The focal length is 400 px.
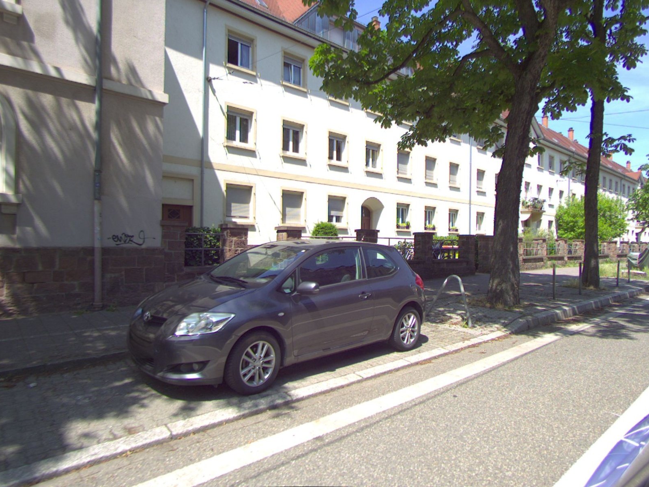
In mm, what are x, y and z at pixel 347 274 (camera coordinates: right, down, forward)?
(294, 391, 5270)

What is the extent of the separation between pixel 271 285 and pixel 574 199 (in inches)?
1638

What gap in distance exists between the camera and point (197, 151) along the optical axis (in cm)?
1487

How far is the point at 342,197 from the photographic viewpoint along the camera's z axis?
2021 centimetres

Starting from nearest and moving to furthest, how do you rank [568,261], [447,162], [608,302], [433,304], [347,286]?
[347,286]
[433,304]
[608,302]
[568,261]
[447,162]

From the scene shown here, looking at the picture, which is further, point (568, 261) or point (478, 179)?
point (478, 179)

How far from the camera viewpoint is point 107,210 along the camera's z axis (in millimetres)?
7439

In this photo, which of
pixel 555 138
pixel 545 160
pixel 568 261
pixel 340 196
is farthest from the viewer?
pixel 555 138

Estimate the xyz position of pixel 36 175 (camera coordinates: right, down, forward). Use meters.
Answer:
(-4.90, -1.11, 6.66)

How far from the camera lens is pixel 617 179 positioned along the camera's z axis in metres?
52.8

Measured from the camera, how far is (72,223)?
278 inches

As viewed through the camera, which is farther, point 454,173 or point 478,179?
point 478,179

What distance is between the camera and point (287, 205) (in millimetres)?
17914

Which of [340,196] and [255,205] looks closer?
[255,205]

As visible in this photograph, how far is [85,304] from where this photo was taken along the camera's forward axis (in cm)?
712

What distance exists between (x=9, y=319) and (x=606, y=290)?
48.7 ft

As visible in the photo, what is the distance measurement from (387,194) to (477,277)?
8315mm

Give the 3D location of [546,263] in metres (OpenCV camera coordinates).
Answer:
(11.67, 1.01, 21.58)

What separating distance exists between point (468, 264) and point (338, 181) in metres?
7.16

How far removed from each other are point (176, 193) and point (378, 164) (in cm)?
1147

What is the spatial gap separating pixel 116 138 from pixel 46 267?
2.57m

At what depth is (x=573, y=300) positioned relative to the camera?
1006 centimetres

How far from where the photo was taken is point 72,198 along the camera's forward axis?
7.05 metres
